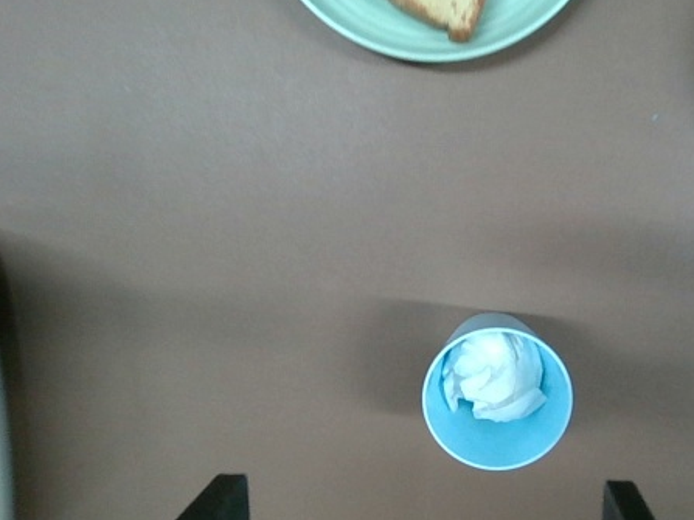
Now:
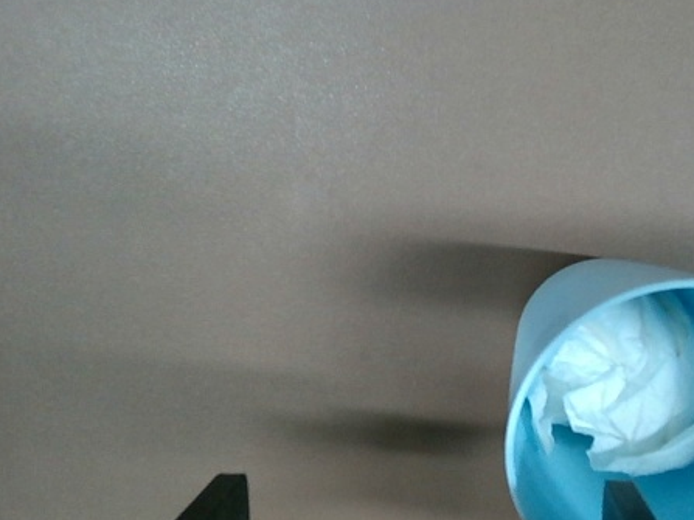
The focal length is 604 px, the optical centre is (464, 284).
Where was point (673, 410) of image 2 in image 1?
[514, 388]
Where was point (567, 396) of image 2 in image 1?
[461, 382]
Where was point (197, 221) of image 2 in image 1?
[277, 296]
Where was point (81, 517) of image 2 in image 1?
[216, 455]
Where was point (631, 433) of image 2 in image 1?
[492, 399]
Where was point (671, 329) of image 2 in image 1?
[514, 349]
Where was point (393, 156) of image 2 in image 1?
[377, 260]
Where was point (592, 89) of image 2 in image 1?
[479, 222]
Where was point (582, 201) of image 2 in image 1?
[478, 279]
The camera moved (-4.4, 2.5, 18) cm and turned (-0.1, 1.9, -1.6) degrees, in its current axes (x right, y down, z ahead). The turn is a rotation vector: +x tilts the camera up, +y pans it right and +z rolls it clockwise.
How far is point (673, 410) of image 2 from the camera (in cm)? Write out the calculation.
Same point in image 1: (514, 388)
Lens distortion: small
Corrected for the turn = (514, 388) rotated by (0.1, -1.9, 1.6) degrees = (491, 388)
Parallax in x = 491 - 673 = -182 px
Pixels from centre = 491 - 464 = 27 px
Depth = (focal length * move right - pixels from centre * move ahead) / parallax = (604 * (-4.4) - 27 * 18) / (-182) = (-2657.6 - 486) / (-182) = -3143.6 / (-182) = 17.3 cm
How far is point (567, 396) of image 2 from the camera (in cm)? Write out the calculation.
Same point in image 1: (461, 382)
Lens distortion: small
Corrected for the turn = (461, 382) rotated by (0.1, -1.9, 1.6) degrees = (438, 381)
Parallax in x = 438 - 567 = -129 px
Pixels from centre = 438 - 464 = -26 px
Depth = (focal length * move right - pixels from centre * move ahead) / parallax = (604 * (-4.4) - (-26) * 18) / (-129) = (-2657.6 - (-468)) / (-129) = -2189.6 / (-129) = 17.0 cm
